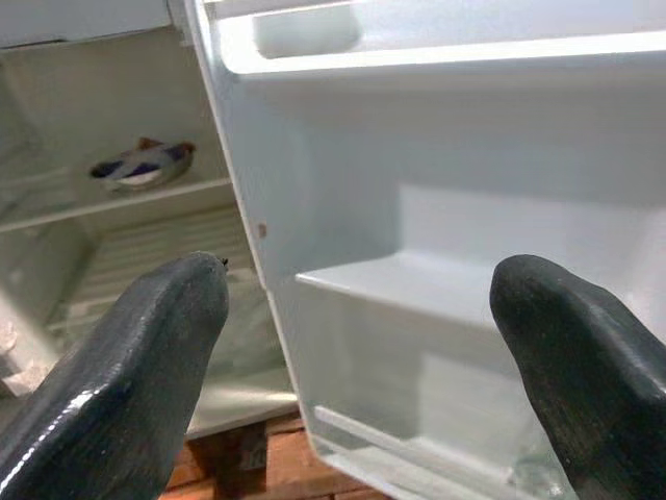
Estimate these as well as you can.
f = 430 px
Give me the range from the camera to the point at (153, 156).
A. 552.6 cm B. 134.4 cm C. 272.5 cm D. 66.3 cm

D. 66.3 cm

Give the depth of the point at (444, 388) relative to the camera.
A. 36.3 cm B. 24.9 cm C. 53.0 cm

C. 53.0 cm

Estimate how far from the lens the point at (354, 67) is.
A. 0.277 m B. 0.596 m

A. 0.277 m

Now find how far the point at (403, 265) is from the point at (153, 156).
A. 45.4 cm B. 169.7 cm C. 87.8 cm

A. 45.4 cm

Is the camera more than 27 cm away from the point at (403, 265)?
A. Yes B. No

A. Yes

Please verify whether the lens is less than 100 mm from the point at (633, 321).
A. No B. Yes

B. Yes

